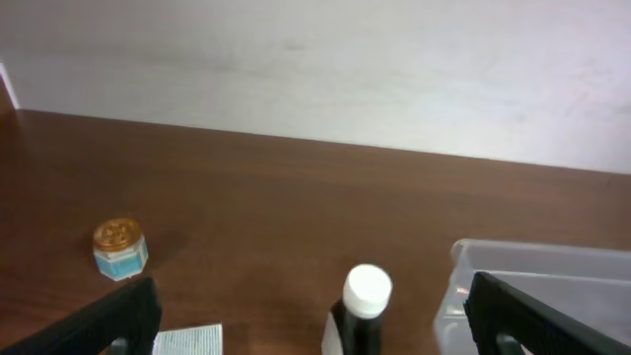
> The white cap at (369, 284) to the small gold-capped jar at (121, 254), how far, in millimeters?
I'd say 234 millimeters.
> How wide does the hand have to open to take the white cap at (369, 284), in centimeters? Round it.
About 3 centimeters across.
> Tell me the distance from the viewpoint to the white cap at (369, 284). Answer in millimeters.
Approximately 209 millimeters.
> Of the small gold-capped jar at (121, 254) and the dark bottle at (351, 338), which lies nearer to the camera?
That would be the dark bottle.
